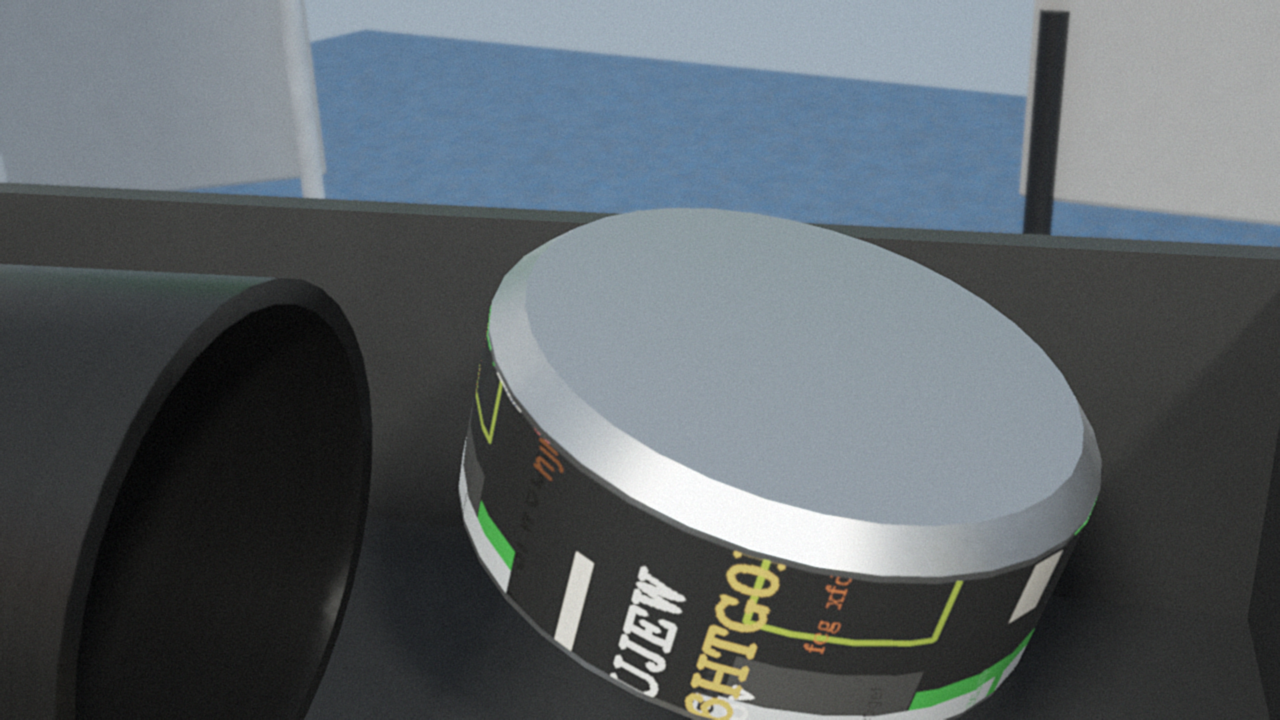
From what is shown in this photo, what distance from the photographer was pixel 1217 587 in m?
0.263

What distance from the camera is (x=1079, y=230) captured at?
3262 millimetres

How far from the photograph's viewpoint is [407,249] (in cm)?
28.1

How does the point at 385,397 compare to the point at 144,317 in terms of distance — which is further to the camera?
the point at 385,397

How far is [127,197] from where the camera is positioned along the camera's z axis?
0.969 feet

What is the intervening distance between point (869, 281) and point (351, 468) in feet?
0.265

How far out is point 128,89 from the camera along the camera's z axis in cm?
171.2

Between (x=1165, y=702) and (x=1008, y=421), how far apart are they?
0.091m

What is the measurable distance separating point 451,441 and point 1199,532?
0.495 feet

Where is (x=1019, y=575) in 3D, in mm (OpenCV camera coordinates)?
(45, 25, 163)

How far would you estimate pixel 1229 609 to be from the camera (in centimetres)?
26.4

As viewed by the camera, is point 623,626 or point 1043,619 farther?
point 1043,619

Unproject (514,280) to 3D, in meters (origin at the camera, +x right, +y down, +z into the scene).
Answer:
(-0.017, -0.011, 0.188)

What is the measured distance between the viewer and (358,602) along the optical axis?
27.9cm

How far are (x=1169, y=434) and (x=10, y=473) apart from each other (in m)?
0.199

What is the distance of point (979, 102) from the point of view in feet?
14.728

